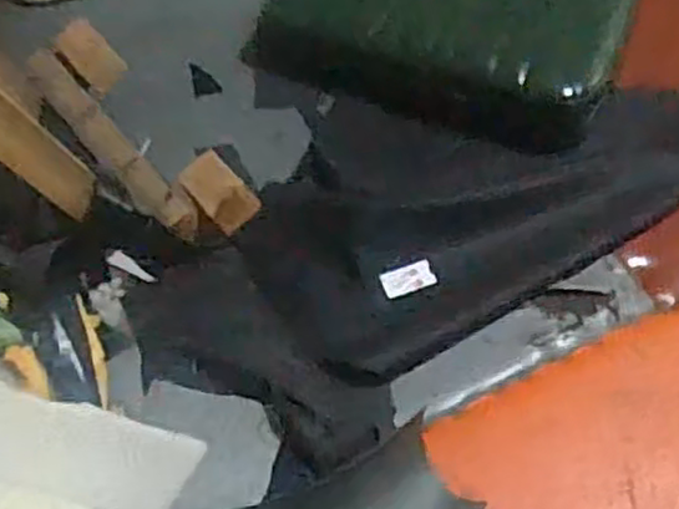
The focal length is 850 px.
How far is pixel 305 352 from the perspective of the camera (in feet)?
2.945

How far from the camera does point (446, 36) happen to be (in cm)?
112.8

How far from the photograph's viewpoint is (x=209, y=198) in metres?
0.898

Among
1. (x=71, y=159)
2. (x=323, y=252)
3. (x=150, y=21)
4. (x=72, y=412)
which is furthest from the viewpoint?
(x=150, y=21)

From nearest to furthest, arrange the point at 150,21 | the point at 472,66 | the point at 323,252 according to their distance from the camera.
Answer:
the point at 323,252
the point at 472,66
the point at 150,21

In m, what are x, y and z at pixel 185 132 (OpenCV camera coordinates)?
(-0.207, -0.165, 1.156)

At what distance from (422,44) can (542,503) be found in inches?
24.37

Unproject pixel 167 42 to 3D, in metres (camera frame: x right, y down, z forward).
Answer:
(-0.260, -0.321, 1.293)

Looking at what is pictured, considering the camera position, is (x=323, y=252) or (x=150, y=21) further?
(x=150, y=21)

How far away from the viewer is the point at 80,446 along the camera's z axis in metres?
0.640

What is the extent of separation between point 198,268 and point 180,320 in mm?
84

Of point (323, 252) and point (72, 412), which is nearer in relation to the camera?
point (72, 412)

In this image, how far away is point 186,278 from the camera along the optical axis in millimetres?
928

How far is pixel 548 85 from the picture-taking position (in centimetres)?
106.1

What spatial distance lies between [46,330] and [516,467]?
17.90 inches

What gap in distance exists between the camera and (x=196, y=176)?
91.1cm

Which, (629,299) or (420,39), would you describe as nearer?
(629,299)

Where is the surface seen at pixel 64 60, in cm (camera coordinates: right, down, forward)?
(-36.0, -25.6, 113.0)

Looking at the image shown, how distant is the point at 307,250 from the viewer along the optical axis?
0.998m

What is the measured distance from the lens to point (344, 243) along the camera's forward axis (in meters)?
1.012

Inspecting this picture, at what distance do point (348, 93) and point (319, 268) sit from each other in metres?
0.318

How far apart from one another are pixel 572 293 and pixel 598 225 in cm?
11.9

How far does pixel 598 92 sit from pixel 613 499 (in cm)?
50.9
